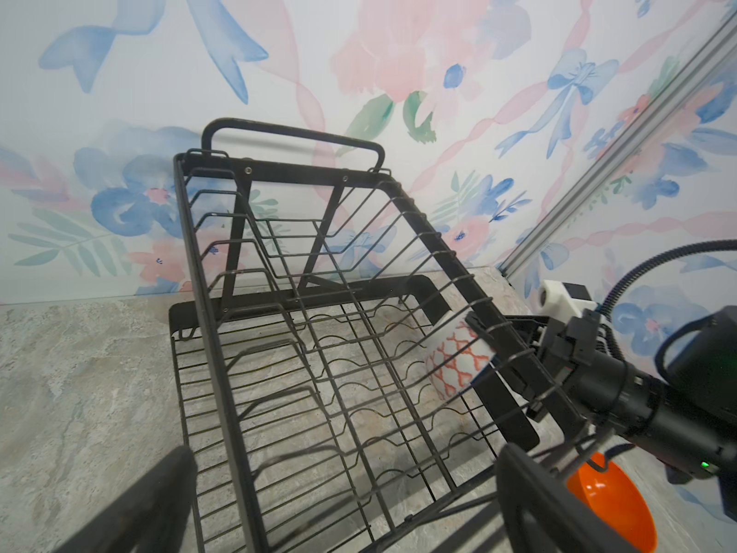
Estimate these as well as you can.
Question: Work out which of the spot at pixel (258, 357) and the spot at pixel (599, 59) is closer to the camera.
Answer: The spot at pixel (258, 357)

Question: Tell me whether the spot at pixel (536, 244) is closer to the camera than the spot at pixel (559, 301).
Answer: No

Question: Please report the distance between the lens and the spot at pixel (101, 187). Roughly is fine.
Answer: 30 cm

